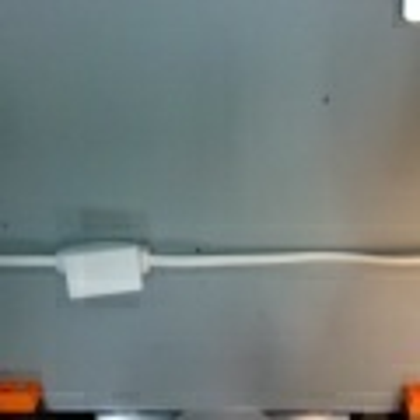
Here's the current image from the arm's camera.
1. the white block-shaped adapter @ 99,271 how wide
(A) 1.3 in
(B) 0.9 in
A
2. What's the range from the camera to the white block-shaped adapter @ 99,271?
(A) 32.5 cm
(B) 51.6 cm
A
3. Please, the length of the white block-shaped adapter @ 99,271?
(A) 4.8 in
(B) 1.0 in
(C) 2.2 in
C
